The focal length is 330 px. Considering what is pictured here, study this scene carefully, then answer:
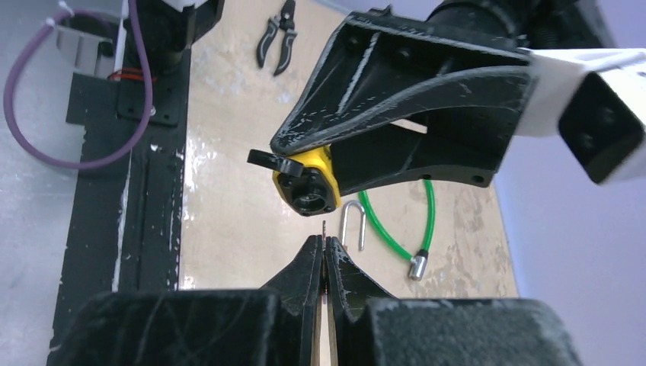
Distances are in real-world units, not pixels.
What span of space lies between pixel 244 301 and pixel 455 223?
71.2 cm

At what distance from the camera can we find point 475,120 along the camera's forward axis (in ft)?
0.61

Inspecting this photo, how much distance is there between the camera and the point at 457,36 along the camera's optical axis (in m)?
0.16

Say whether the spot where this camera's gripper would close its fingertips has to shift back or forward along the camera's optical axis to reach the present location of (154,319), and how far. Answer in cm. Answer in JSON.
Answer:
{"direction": "back", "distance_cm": 11.7}

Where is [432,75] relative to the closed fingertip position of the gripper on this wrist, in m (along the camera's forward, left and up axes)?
(0.017, -0.053, 0.082)

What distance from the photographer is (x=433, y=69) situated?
0.17 m

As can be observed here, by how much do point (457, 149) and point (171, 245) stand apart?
341mm

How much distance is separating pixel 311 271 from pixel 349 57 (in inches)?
5.06

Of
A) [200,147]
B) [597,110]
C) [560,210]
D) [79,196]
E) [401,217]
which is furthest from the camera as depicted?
[560,210]

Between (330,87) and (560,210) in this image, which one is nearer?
(330,87)

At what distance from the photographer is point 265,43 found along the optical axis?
54.6 cm

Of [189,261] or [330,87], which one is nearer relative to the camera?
[330,87]

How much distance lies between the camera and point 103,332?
0.03 m

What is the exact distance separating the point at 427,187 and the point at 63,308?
1.928 ft

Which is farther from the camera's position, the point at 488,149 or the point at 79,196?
the point at 79,196

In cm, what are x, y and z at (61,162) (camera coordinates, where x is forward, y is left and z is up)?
(34.9, 28.6, 2.7)

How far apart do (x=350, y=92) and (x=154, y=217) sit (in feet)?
1.06

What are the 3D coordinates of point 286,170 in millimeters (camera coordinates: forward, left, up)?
(157, 20, 8)

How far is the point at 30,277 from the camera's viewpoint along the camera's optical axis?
0.32 m

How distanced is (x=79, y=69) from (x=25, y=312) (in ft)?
0.89

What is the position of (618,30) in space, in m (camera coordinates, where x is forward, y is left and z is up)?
(0.653, -0.576, 0.312)

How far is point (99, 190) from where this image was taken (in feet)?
1.20

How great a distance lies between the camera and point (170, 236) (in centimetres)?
39.6

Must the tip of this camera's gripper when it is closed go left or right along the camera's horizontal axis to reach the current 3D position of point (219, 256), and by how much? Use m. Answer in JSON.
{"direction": "left", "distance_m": 0.138}

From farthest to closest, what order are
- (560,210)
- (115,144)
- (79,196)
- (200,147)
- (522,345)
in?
(560,210)
(200,147)
(115,144)
(79,196)
(522,345)

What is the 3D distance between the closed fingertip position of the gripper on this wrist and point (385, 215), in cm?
45.4

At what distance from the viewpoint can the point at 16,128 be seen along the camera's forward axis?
1.123 feet
